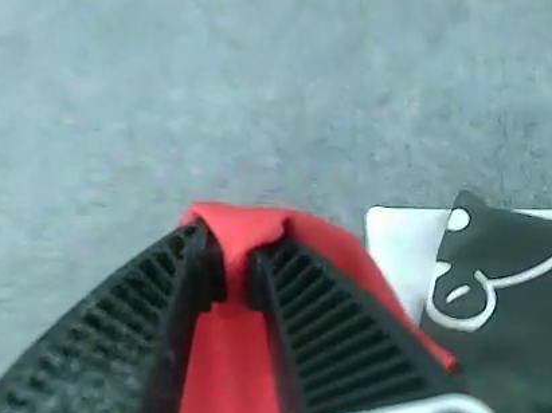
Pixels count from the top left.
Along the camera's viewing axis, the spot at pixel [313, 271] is 11.8 centimetres out.
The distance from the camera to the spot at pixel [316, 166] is 31.2 centimetres.
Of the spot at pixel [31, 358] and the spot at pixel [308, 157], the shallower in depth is the spot at pixel [31, 358].
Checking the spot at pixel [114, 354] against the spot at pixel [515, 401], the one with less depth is the spot at pixel [114, 354].
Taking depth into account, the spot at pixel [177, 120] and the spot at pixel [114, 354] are 24.3 centimetres apart.
